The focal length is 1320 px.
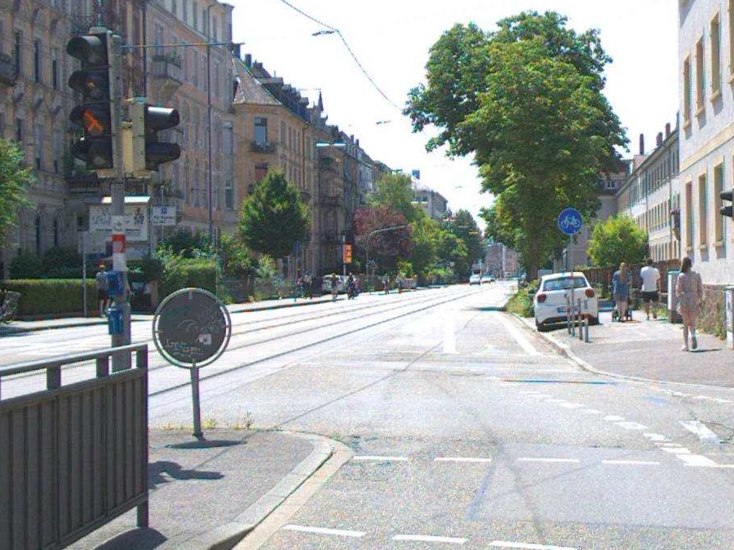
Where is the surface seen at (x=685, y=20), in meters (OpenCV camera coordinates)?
(8.00, -6.14, 32.59)

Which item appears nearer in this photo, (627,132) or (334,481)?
(334,481)

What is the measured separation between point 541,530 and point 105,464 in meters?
2.66

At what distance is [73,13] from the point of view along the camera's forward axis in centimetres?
6663

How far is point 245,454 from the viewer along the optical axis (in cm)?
1102

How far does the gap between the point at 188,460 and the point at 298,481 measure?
1245 mm

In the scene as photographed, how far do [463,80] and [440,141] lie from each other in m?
4.59

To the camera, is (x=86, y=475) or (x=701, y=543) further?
(x=701, y=543)

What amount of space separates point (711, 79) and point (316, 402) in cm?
1577

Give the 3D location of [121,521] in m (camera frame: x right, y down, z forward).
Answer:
(-1.46, 1.41, 8.15)

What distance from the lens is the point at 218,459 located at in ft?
35.4

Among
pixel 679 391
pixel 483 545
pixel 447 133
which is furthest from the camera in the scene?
pixel 447 133

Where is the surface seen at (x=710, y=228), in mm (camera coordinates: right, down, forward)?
(7687, -991, 28884)

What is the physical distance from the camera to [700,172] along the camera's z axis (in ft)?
99.4

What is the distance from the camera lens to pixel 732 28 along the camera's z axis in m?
25.2

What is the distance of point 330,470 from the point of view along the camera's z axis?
415 inches

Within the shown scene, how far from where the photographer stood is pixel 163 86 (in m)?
78.9

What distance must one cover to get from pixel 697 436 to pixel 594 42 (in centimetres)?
5199

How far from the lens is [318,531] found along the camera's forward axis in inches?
320

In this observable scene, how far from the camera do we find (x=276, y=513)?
866 centimetres

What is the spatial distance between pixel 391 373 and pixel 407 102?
138 feet

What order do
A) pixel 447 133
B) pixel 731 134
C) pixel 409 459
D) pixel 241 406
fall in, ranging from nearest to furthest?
pixel 409 459, pixel 241 406, pixel 731 134, pixel 447 133
